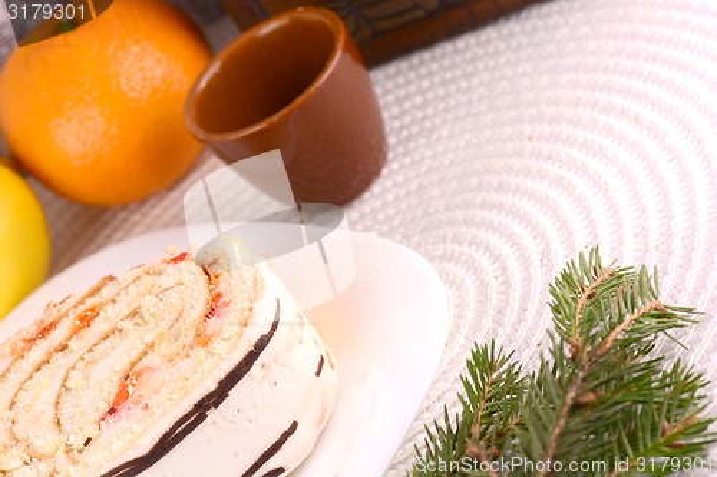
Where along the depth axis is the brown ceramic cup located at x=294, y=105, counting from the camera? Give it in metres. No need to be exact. 0.45 m.
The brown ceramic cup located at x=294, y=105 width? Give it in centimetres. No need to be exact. 7 cm.
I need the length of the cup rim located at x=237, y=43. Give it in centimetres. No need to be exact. 6 cm.
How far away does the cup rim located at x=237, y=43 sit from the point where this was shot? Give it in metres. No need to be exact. 0.49 m.
